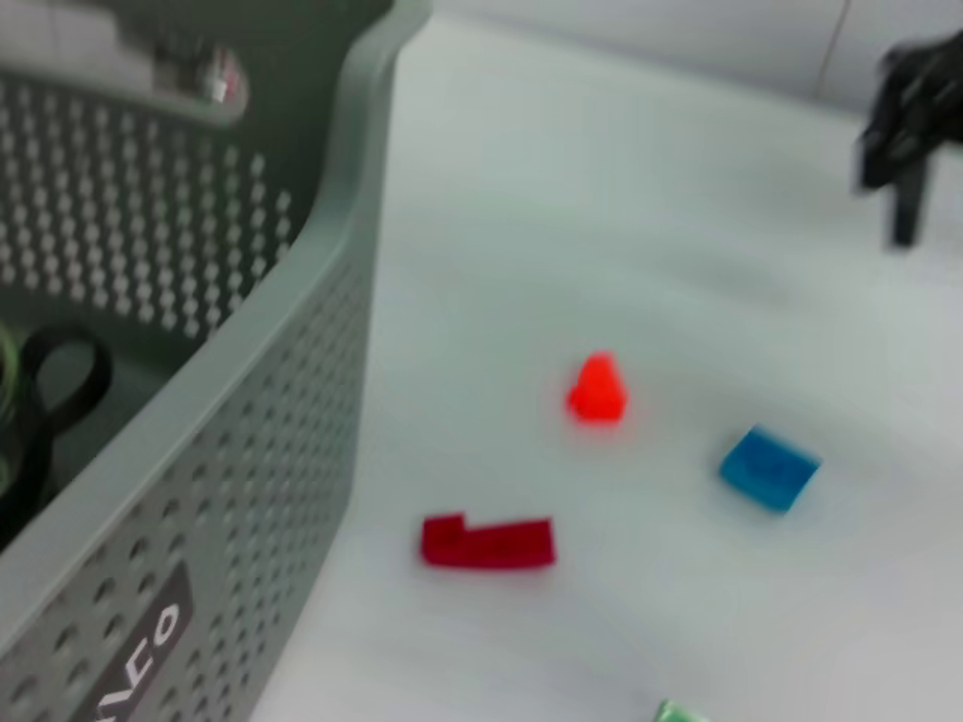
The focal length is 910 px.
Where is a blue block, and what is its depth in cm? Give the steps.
Pixel: (768, 470)
Edge pixels: (735, 448), (801, 489)
Size in pixels = √((801 − 735)² + (489 − 448)²) = 78 px
True size ≈ 3.1 cm
Depth = focal length × true size / size in pixels = 910 × 3.1 / 78 = 36.2 cm
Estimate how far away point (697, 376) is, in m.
0.447
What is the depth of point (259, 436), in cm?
21.1
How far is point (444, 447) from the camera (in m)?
0.385
